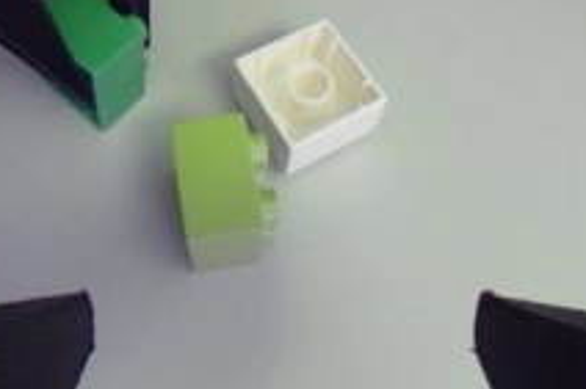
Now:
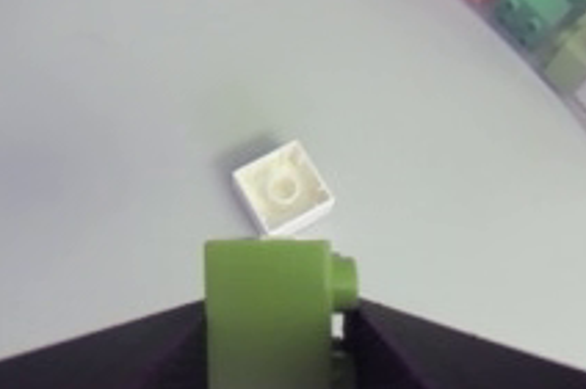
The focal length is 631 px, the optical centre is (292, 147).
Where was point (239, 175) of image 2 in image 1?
[242, 63]
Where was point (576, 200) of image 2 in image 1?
out of view
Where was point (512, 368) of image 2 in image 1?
on the gripper
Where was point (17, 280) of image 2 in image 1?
out of view
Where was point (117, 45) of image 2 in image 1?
out of view
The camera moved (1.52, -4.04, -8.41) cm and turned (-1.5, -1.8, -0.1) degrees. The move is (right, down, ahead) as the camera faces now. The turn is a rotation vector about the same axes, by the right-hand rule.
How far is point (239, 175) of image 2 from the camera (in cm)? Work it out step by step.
Same point in image 1: (242, 63)
Lens distortion: small
With the camera's turn undone = (242, 63) rotated by (1.5, 1.8, 0.1) degrees = (262, 46)
Parallax in y = 46 − 175 = -129 px
Pixels from centre = 46 − 147 = -101 px
Depth = (focal length × move down − pixels from centre × move ahead) ÷ parallax = (631 × (-4.04) − (-101) × (-8.41)) ÷ (-129) = (-2549.24 − 849.41) ÷ (-129) = -3398.65 ÷ (-129) = 26.3 cm
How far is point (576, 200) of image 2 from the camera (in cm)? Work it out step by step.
Same point in image 1: out of view, so can't triangulate
Estimated depth ≈ 29.2 cm
